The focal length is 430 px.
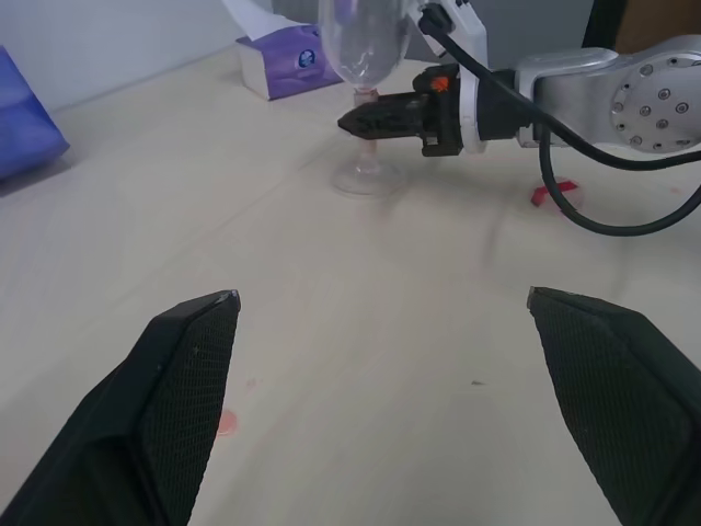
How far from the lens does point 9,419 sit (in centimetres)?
22.1

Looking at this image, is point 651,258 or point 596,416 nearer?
point 596,416

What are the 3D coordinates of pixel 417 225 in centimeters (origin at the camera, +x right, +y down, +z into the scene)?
(5.0, -3.0, 33.3)

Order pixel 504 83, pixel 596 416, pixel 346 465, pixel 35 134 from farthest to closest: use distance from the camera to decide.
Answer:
pixel 35 134 > pixel 504 83 > pixel 346 465 > pixel 596 416

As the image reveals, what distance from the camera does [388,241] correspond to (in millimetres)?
320

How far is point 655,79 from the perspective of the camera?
0.238 metres

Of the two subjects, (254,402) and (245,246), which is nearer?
(254,402)

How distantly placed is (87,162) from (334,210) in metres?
0.287

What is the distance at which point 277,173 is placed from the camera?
1.338 feet

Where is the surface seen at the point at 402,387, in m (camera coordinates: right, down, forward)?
(0.026, 0.063, 0.223)

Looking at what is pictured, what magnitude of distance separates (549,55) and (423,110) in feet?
0.285

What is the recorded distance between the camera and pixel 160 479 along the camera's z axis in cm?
6.3

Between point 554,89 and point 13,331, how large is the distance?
37.2cm

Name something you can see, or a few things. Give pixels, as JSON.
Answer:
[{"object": "wine glass", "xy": [367, 65]}]

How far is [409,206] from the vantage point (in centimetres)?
35.3

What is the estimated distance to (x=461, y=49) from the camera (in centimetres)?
27.6

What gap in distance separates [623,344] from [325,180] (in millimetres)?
343

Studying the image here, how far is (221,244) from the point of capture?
32.7 cm
